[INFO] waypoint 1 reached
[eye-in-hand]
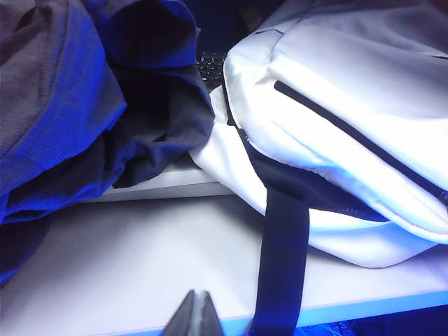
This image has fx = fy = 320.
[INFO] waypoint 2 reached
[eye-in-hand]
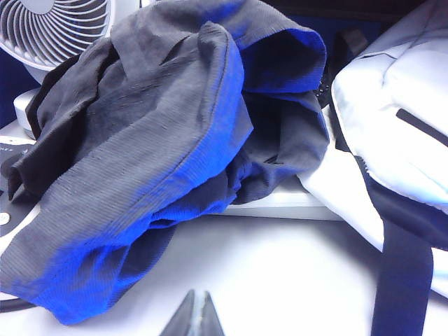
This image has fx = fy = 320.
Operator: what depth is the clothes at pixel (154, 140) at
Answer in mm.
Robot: Around 187 millimeters
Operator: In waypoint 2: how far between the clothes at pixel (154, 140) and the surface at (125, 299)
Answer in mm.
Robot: Around 145 millimeters
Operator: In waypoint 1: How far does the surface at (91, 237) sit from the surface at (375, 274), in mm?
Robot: Around 259 millimeters
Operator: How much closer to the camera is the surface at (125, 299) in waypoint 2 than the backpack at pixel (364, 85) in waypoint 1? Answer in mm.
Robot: 78 millimeters
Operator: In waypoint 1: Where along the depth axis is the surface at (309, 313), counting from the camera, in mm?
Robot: Around 255 millimeters
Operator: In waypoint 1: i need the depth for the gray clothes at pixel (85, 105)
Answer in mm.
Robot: Around 189 millimeters
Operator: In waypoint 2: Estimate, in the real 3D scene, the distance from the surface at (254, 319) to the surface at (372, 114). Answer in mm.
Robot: Around 201 millimeters
